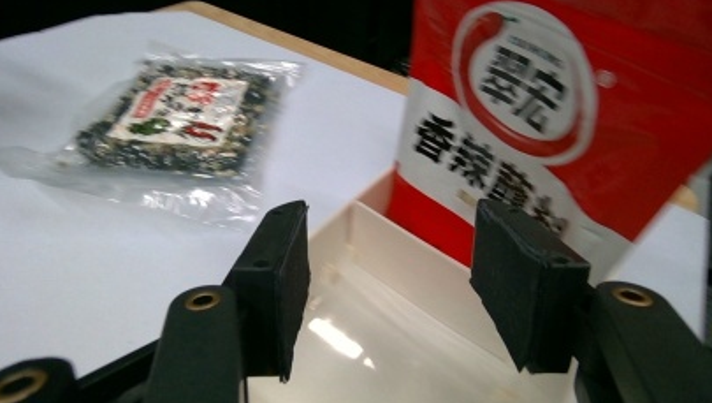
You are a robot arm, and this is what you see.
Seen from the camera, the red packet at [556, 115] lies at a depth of 16 centimeters.
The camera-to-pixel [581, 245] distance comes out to 16 centimeters.
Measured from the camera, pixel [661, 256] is 31 centimeters away.
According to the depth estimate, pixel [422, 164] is 24 centimeters from the camera.
